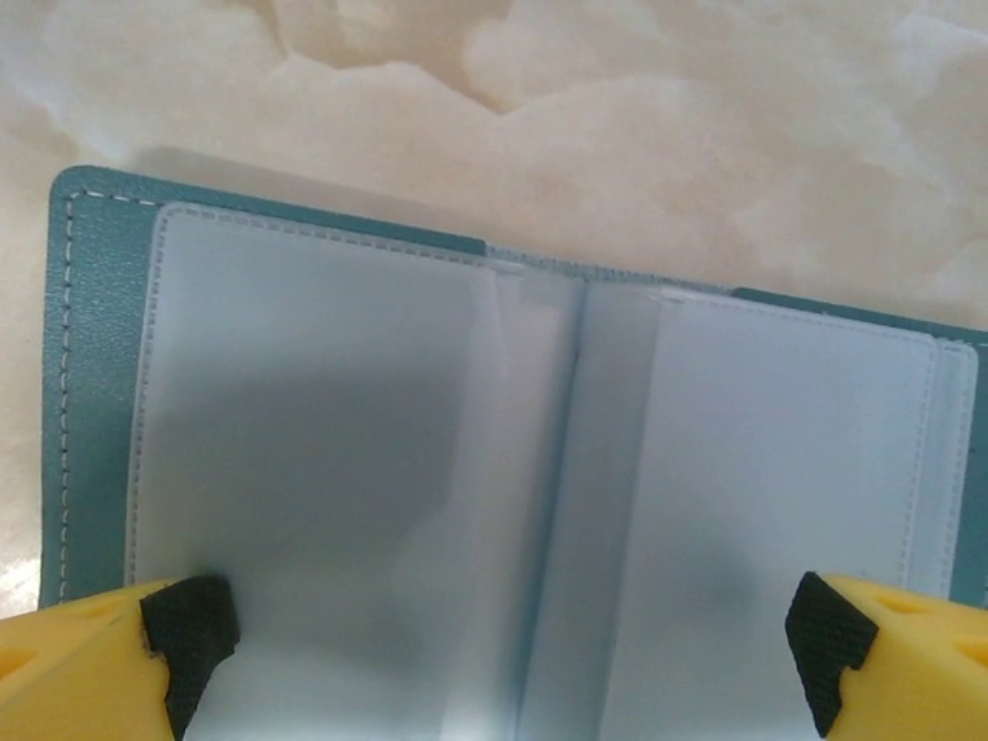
Per the end effector's camera, does it need to go up or down to point at the card holder at pixel x=348, y=425? Reply in plain English.
I'd say up.

By how much, and which way, is the card holder at pixel x=348, y=425 off to the side of the gripper? Round it. Reply in plain English.
Estimate: 0.02 m left.

Is the gripper lined up with the wallet to within 0.03 m? Return a boolean.
True

